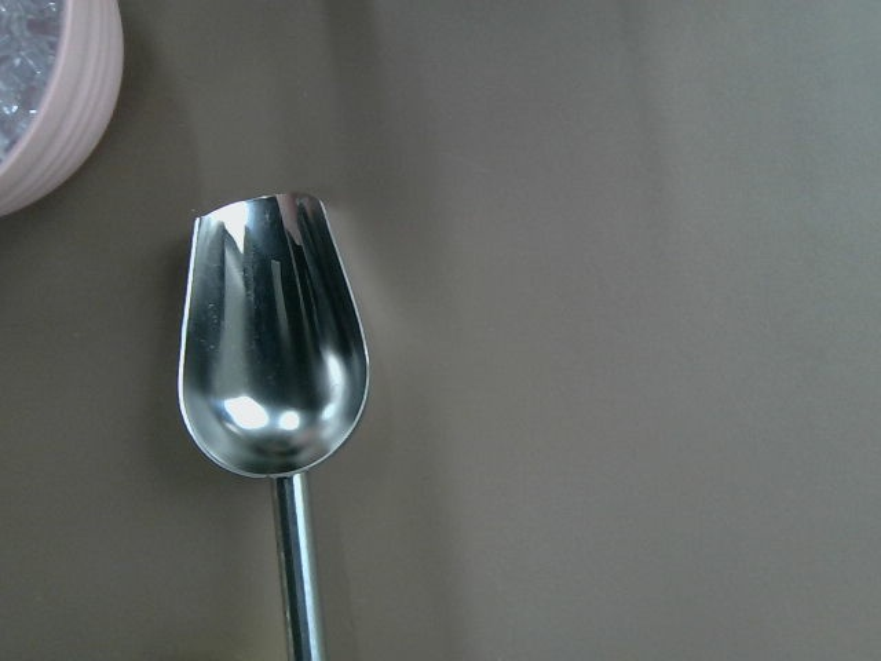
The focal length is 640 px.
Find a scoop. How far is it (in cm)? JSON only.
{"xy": [273, 350], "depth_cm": 33.1}
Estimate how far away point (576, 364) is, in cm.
33.9
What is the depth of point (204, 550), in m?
0.363
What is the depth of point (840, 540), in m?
0.330
